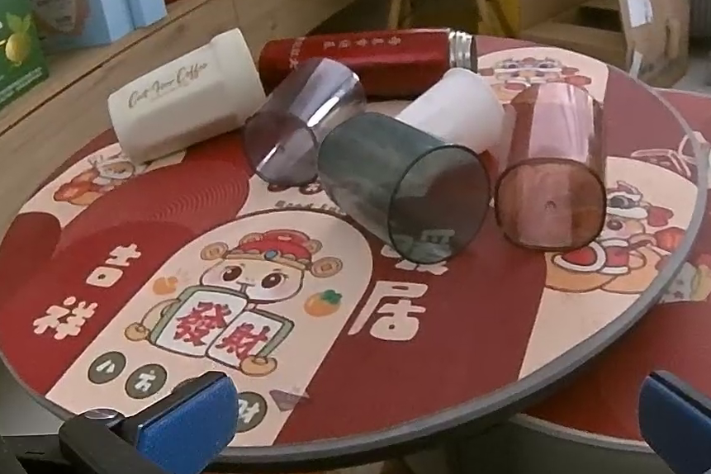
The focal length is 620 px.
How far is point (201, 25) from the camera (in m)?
1.14
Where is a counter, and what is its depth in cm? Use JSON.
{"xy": [137, 232], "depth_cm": 40.7}
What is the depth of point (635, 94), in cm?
51.2
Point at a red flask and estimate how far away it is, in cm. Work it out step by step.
Position in the image: (369, 56)
Edges: (366, 31), (367, 98)
Size in pixels = sqrt((367 - 366)**2 + (98 - 31)**2) = 67 px
True size ~ 6.0 cm
Depth = focal length * true size / size in pixels = 620 * 6.0 / 67 = 55.5 cm
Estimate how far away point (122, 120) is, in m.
0.46
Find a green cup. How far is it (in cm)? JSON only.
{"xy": [406, 182], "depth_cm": 31.6}
